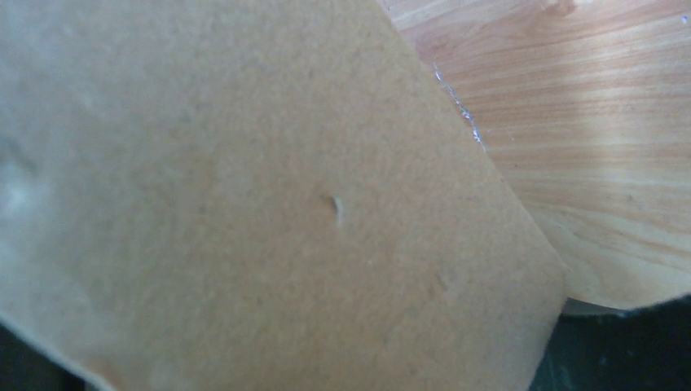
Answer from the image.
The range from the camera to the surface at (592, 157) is 10.0 centimetres.
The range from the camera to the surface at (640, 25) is 8.9 centimetres.
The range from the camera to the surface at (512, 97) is 11.8 centimetres.
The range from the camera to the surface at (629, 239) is 9.3 centimetres.
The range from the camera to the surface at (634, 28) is 9.0 centimetres.
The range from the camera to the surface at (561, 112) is 10.6 centimetres.
